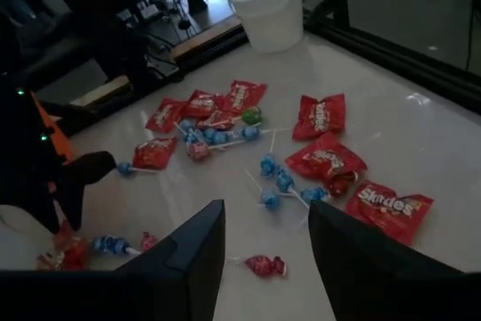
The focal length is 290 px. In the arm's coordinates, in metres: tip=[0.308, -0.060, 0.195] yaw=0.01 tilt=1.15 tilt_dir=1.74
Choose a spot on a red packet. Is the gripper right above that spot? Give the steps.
Red packet: at (394, 213)
Spot straight below the gripper: below the image
Gap right in the image ≈ 0.080 m
Gap up in the image ≈ 0.096 m
Image right, in the arm's axes = (cos(yaw), sin(yaw)) = (cos(0.01), sin(0.01)) = (1.000, 0.010)
Image up, in the arm's axes = (-sin(yaw), cos(yaw)) = (-0.010, 1.000)
Move = gap right * image right + gap up * image up = 0.080 * (1.000, 0.010) + 0.096 * (-0.010, 1.000) = (0.079, 0.097) m
New position = tip + move = (0.308, -0.060) + (0.079, 0.097) = (0.387, 0.037) m
Length of the move = sqrt(0.079^2 + 0.097^2) = 0.125 m
Lined up (within 0.02 m)? 0.125 >= 0.02, so no
